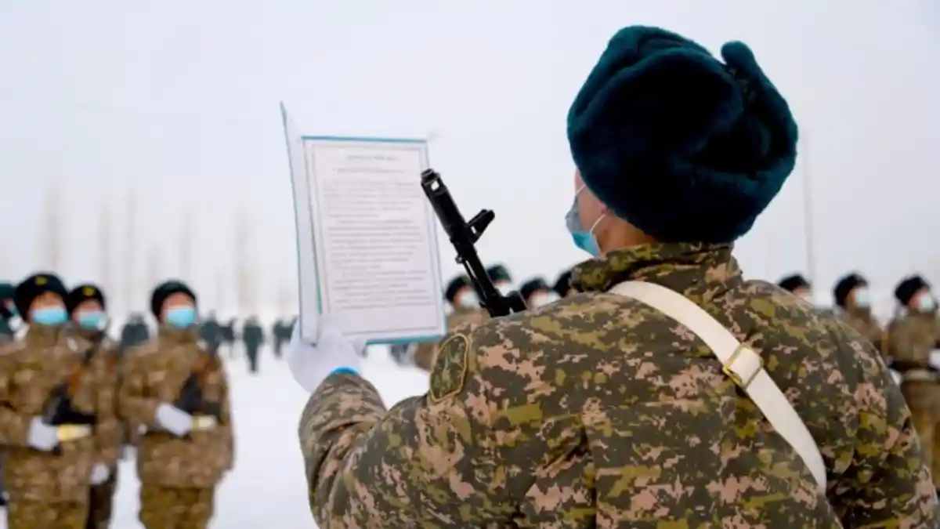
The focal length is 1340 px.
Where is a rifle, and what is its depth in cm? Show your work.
Pixel: (466, 246)
Edge pixels: (427, 170), (507, 313)
Size in pixels = √((507 - 427)² + (313 - 170)²) = 164 px
Actual size ≈ 22.4 cm
Depth = focal length × actual size / size in pixels = 1340 × 22.4 / 164 = 183.0 cm
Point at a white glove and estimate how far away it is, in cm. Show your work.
Pixel: (321, 354)
Edge pixels: (291, 368), (362, 341)
Size in pixels = √((362 - 291)² + (368 - 341)²) = 76 px
Actual size ≈ 9.8 cm
Depth = focal length × actual size / size in pixels = 1340 × 9.8 / 76 = 172.8 cm
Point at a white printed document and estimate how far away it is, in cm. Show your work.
Pixel: (366, 237)
Edge pixels: (338, 137), (394, 342)
Size in pixels = √((394 - 338)² + (342 - 137)²) = 213 px
Actual size ≈ 30.6 cm
Depth = focal length × actual size / size in pixels = 1340 × 30.6 / 213 = 192.5 cm
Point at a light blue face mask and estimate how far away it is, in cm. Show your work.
Pixel: (580, 232)
Edge pixels: (574, 193), (592, 256)
Size in pixels = √((592 - 574)² + (256 - 193)²) = 66 px
Actual size ≈ 7.7 cm
Depth = focal length × actual size / size in pixels = 1340 × 7.7 / 66 = 156.3 cm
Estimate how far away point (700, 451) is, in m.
1.351
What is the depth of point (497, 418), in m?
1.336
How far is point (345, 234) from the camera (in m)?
1.886
